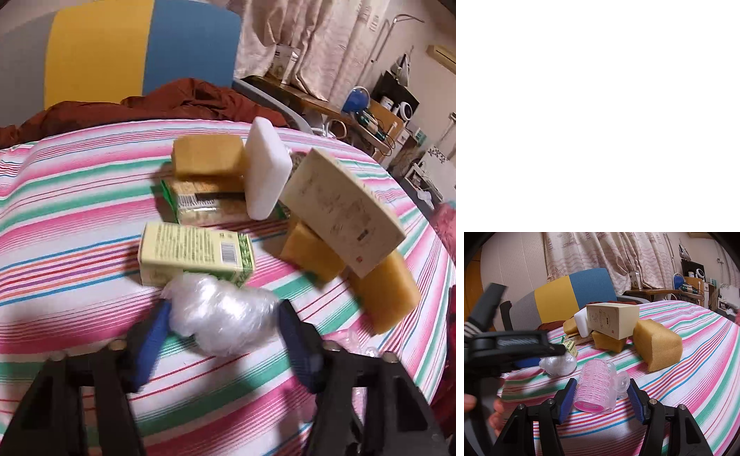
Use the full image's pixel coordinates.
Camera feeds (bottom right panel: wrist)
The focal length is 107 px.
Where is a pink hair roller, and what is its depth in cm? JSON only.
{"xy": [597, 387], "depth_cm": 10.5}
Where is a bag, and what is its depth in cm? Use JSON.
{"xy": [559, 364], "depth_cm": 16.0}
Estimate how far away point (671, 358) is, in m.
0.13
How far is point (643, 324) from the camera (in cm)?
15.1
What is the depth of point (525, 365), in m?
0.16
